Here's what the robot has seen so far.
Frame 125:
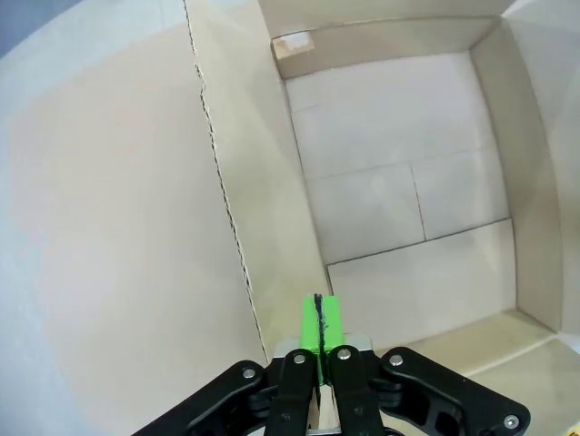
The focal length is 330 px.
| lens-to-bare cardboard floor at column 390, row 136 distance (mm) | 362 |
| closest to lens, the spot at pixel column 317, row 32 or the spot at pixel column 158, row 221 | spot at pixel column 317, row 32 |
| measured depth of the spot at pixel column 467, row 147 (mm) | 355 |
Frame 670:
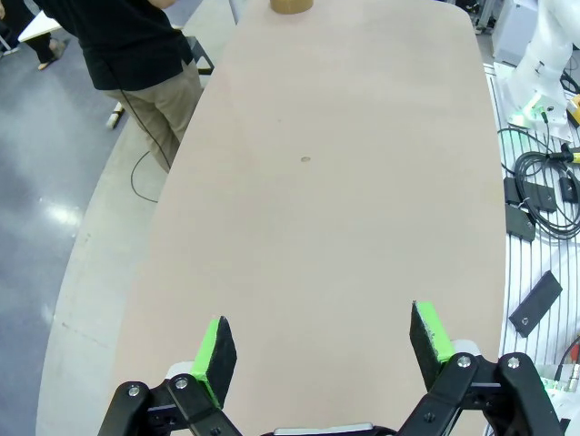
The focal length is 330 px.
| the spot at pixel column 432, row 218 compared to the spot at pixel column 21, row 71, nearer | spot at pixel column 432, row 218 |
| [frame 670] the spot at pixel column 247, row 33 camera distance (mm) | 698 |
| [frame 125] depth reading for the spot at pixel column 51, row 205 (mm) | 400 |
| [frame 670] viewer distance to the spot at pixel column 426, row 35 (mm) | 648 |
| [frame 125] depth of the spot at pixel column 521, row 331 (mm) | 309 |
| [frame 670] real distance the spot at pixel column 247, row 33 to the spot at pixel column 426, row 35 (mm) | 425 |
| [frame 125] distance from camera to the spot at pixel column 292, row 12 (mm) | 222 |
